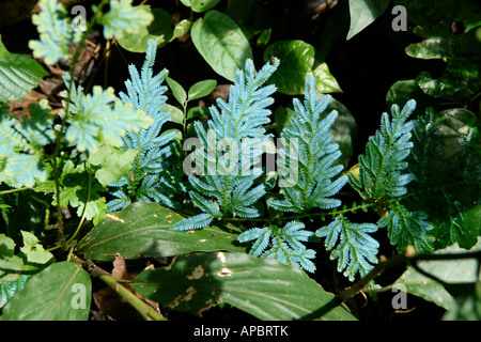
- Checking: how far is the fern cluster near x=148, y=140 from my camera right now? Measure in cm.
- 50.8 centimeters
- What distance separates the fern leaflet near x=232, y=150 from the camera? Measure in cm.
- 48.4 centimeters
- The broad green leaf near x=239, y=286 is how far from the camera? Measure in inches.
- 18.0 inches
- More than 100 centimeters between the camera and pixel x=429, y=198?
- nope
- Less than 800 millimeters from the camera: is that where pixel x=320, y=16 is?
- yep
